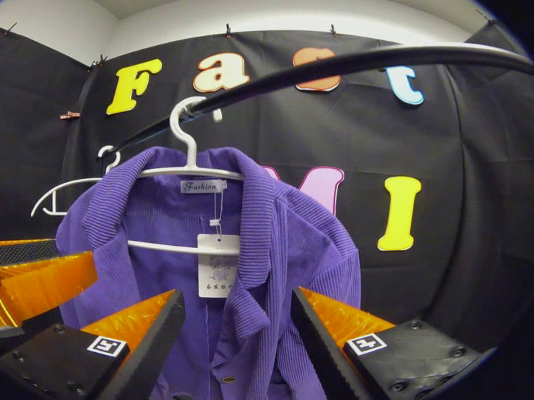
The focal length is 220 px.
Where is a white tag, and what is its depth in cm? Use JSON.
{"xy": [192, 186], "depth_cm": 24.6}
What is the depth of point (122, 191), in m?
0.205
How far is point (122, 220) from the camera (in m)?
0.219
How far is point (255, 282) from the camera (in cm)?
19.7
